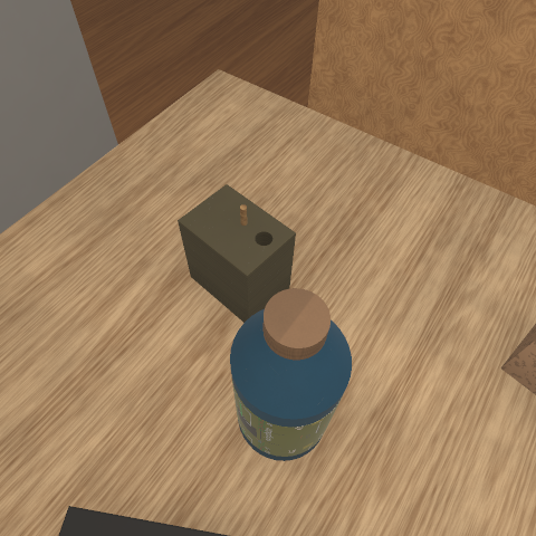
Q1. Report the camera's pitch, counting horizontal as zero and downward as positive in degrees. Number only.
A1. 56

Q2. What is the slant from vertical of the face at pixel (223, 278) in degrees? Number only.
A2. 0

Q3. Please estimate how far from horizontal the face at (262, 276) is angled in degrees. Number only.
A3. 90

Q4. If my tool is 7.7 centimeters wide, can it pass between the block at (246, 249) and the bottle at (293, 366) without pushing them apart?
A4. No.

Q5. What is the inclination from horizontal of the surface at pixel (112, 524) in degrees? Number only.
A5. 0

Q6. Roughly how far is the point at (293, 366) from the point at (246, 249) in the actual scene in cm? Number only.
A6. 12.2

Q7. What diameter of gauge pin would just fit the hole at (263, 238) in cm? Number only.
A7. 1.3

